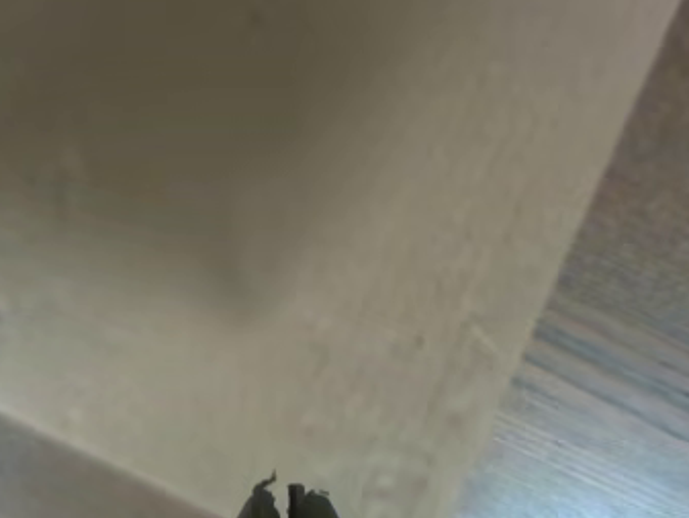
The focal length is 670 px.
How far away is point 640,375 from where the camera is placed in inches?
9.42

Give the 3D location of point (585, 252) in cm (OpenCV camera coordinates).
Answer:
(8.2, -0.2, 23.4)

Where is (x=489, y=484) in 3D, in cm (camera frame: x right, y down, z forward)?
(5.4, 8.5, 25.2)

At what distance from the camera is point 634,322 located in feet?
0.776

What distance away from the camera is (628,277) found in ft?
0.768

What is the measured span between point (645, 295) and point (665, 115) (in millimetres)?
60

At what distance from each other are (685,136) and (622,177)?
0.023 m

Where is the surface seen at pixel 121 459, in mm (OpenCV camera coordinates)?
(-93, 84, 267)

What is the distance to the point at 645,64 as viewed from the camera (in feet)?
0.732

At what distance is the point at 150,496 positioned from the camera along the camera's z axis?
0.269 meters

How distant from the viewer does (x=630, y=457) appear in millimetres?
245

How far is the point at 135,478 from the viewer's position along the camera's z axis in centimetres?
26.8

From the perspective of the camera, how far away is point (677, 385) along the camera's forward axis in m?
0.239

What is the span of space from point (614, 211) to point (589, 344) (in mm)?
47

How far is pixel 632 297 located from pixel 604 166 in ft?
0.151

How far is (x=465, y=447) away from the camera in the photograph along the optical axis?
0.251 m

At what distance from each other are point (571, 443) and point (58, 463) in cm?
20.7
